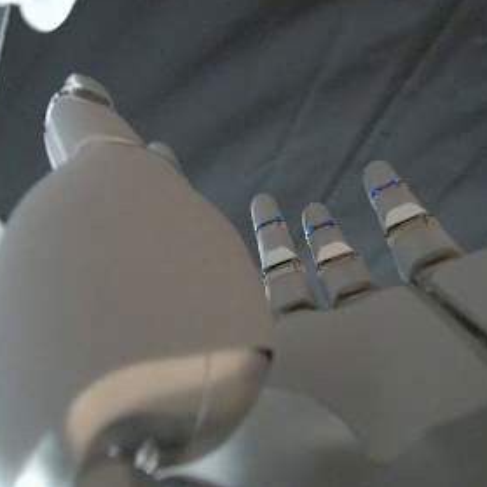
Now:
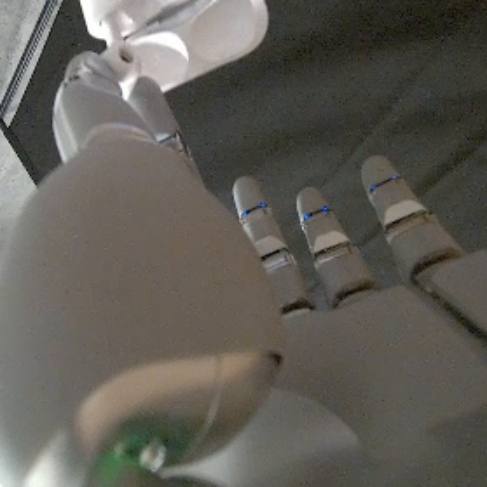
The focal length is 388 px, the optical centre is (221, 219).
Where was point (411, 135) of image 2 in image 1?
[343, 88]
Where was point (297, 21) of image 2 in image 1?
[223, 11]
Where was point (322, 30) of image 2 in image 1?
[244, 14]
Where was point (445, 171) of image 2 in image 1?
[380, 114]
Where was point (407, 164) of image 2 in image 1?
[346, 116]
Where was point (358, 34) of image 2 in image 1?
[277, 9]
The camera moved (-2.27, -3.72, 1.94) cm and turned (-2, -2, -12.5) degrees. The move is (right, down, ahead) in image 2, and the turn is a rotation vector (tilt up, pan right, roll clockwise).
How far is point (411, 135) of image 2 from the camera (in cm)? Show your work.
Match in image 1: (343, 88)
Lens distortion: small, but non-square pixels can throw off triangulation
Estimated depth ≈ 45.0 cm
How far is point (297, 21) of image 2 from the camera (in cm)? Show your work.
Match in image 1: (223, 11)
Lens distortion: small, but non-square pixels can throw off triangulation
Estimated depth ≈ 51.4 cm
